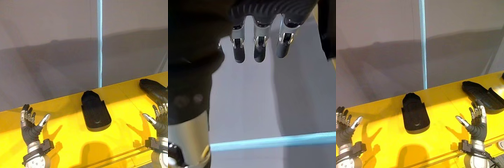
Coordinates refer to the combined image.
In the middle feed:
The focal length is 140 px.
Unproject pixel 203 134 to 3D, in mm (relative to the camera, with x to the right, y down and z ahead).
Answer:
(-26, 27, 74)

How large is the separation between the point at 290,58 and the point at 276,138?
1.594ft

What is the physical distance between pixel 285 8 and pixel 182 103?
0.07 m

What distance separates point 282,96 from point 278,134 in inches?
8.20

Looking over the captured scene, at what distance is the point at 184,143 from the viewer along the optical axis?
0.225 ft

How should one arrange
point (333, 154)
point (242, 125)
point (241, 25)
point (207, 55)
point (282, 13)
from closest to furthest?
point (207, 55) → point (282, 13) → point (241, 25) → point (333, 154) → point (242, 125)

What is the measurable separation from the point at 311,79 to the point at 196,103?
778mm

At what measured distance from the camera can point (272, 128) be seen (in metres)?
0.73

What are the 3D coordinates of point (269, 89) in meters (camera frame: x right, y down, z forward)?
(0.103, 0.035, 0.835)

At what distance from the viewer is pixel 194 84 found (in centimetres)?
6.0

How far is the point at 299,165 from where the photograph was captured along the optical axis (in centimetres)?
61.7

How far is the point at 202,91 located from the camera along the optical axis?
6.4 cm

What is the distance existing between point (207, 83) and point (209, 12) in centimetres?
3.1

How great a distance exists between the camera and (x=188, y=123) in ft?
0.21

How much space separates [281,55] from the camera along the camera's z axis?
19.0cm

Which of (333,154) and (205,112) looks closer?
(205,112)

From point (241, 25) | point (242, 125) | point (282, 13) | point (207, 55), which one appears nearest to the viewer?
point (207, 55)

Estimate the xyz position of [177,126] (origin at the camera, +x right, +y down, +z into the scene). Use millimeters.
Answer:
(-35, 20, 64)

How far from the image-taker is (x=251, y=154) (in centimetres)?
71.8

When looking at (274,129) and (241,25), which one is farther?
(274,129)

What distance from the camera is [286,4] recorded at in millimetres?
71

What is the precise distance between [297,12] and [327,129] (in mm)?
683

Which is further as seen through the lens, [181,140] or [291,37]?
[291,37]
